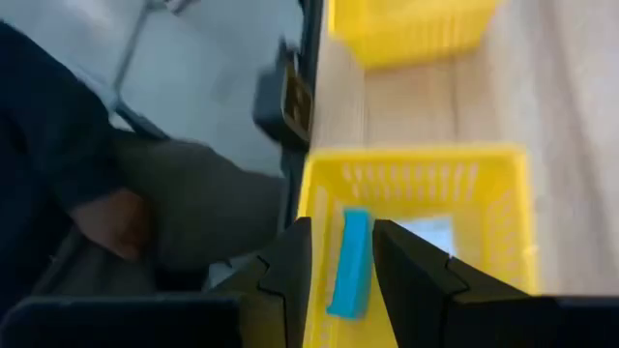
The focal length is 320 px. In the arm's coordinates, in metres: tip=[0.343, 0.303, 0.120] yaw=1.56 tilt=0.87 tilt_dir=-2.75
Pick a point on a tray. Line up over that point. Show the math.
Tray: at (416, 159)
Going straight down, the gripper lands at: (400, 270)
Offset right in the image ≈ 0.022 m
Offset up in the image ≈ 0.048 m
Image right, in the arm's axes = (cos(yaw), sin(yaw)) = (cos(1.56), sin(1.56)) = (0.011, 1.000)
Image up, in the arm's axes = (-sin(yaw), cos(yaw)) = (-1.000, 0.011)
Move = offset right × image right + offset up × image up = 0.022 × (0.011, 1.000) + 0.048 × (-1.000, 0.011) = (-0.048, 0.023) m
New position = tip + move = (0.343, 0.303) + (-0.048, 0.023) = (0.295, 0.326) m
Distance to move = √((-0.048)² + 0.023²) = 0.053 m
Lined up already (within 0.02 m)? 0.053 ≥ 0.02, so no
